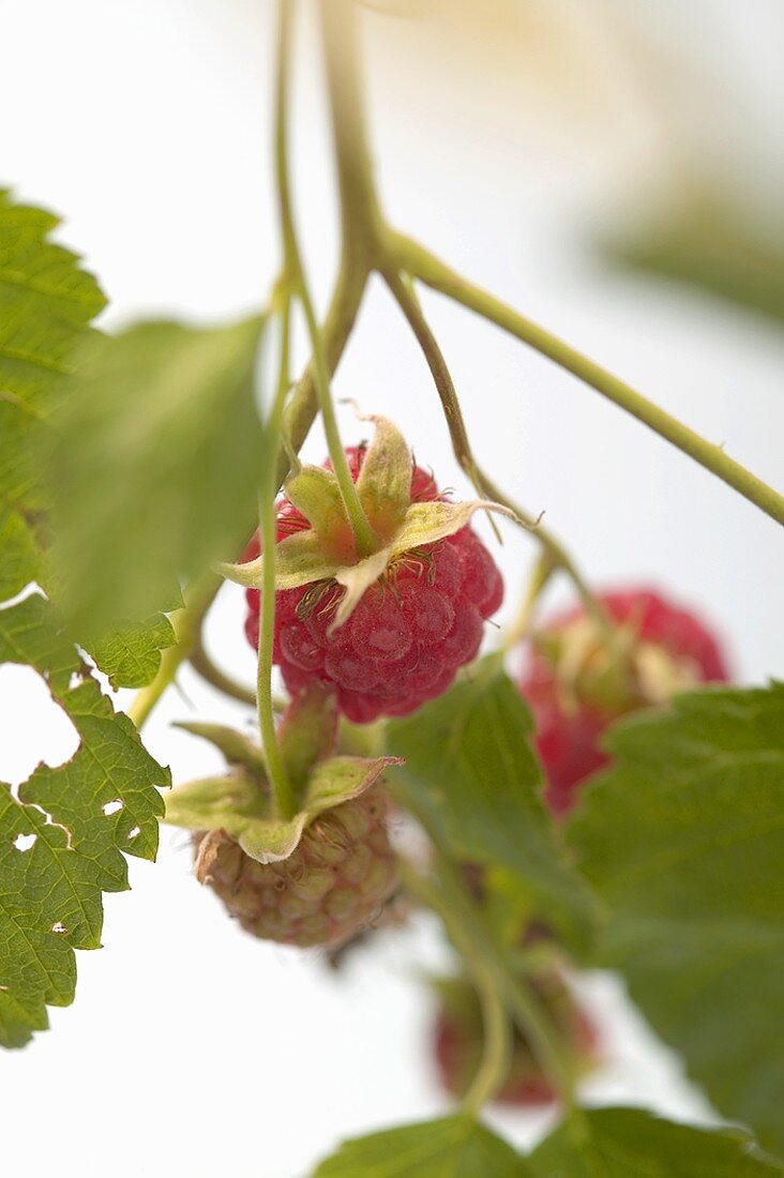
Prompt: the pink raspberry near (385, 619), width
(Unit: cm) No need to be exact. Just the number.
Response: 2

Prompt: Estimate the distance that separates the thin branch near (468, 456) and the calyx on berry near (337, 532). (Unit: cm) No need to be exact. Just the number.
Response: 1

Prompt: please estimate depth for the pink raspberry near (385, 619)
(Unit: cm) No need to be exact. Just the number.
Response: 15

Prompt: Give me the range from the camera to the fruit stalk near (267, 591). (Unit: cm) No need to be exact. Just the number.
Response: 14

